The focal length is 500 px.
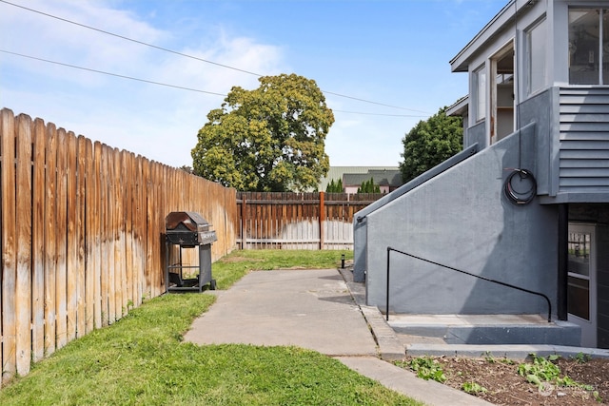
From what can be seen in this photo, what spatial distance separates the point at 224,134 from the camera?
27.2 meters

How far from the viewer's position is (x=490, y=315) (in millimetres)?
7449

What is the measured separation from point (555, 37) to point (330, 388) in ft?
19.4

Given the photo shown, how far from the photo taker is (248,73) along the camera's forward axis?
19.7 metres

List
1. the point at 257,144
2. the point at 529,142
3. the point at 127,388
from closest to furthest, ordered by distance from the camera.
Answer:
1. the point at 127,388
2. the point at 529,142
3. the point at 257,144

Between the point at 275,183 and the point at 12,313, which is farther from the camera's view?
the point at 275,183

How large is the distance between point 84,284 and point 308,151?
23.3 m

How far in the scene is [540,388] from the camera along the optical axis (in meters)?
4.35

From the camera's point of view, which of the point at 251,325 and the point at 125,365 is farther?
the point at 251,325

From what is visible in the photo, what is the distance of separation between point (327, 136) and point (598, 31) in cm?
2248

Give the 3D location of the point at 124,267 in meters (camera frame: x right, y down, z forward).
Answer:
(-2.43, 0.87, 6.75)

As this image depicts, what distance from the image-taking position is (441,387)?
13.8 feet

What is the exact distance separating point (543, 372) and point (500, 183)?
3.41 metres

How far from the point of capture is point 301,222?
17719 millimetres

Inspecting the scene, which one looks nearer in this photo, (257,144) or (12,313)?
(12,313)

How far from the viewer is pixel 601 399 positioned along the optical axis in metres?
4.18

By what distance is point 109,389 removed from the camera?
382 centimetres

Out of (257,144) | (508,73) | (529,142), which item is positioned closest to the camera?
(529,142)

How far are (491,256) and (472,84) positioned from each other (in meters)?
4.83

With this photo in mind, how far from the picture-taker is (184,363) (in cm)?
446

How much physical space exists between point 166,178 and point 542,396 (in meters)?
7.02

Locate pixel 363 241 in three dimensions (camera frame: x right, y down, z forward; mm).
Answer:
(1251, 821, 10539)

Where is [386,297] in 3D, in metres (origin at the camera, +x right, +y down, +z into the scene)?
(1.16, 1.33, 7.08)
